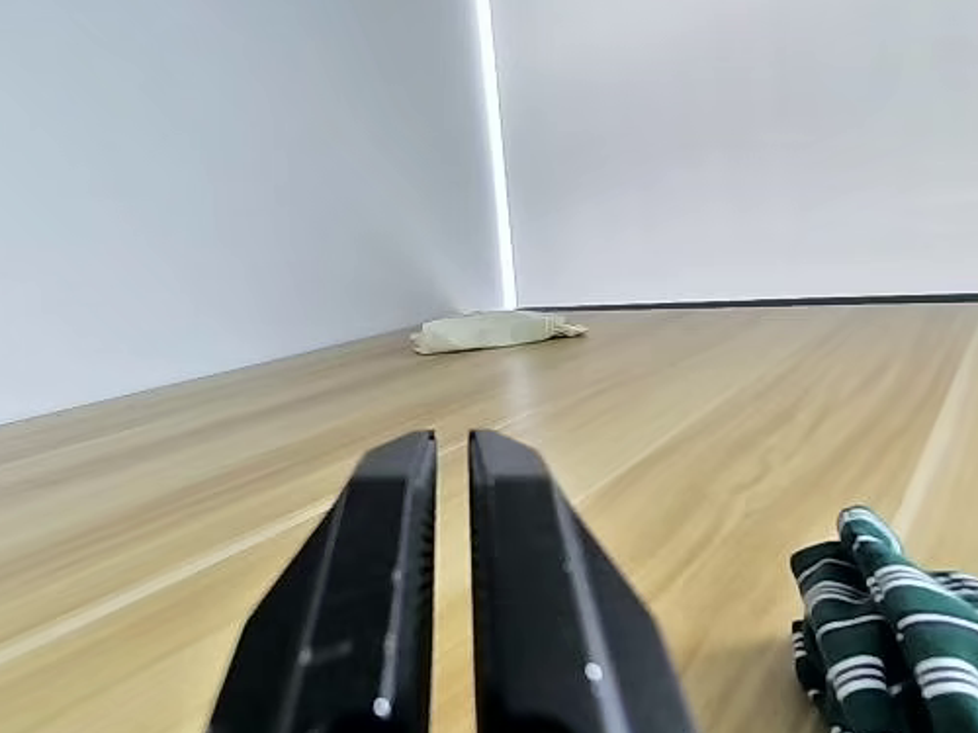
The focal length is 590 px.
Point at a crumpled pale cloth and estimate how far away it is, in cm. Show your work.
Position in the image: (491, 333)
Opposite edges: (411, 339), (568, 322)
Apparent span = √((568 − 411)² + (339 − 322)²) = 158 px
Actual span ≈ 20.3 cm
Distance from the camera = focal length × actual span ÷ apparent span = 590 × 20.3 ÷ 158 = 75.8 cm
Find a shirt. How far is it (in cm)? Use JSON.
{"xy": [932, 653], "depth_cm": 12.7}
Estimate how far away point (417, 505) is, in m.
0.072
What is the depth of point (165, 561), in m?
0.305
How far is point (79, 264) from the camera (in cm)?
60.6
